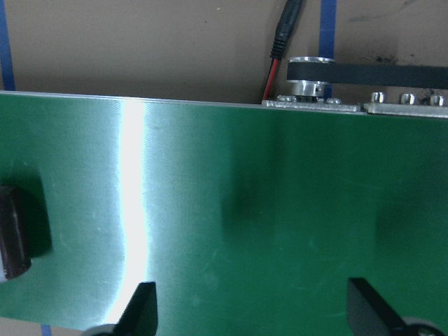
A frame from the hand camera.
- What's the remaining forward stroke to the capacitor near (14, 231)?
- 1.2 in
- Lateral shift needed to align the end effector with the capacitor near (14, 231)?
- left 5.3 in
